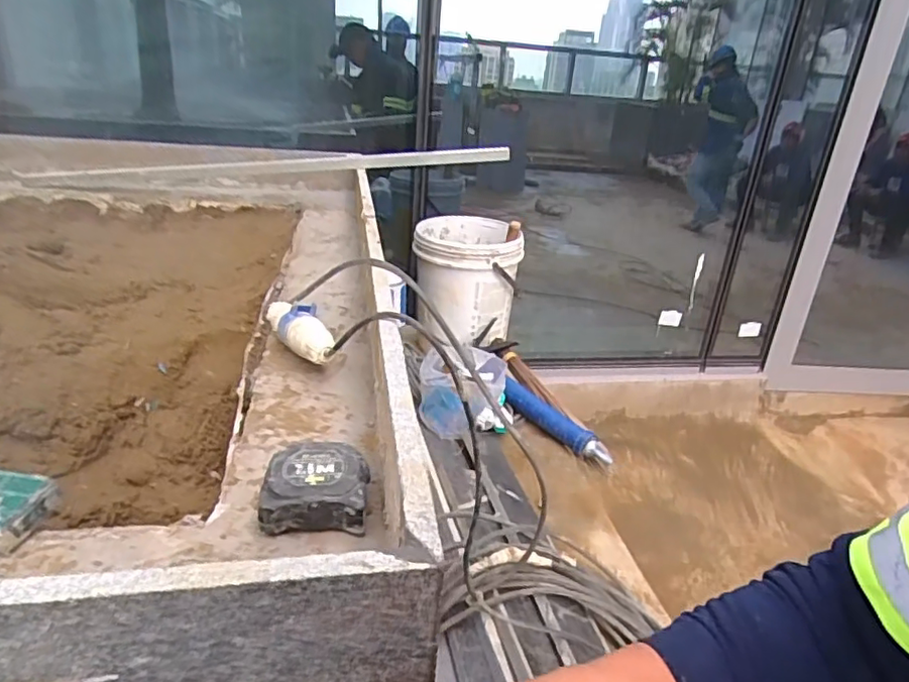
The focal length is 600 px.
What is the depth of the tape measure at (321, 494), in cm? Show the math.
Edge pixels: (259, 489), (367, 489)
Actual size: about 9.0 cm
Apparent size = 367 - 259 = 108 px
Depth = focal length * actual size / apparent size = 600 * 9.0 / 108 = 50.0 cm
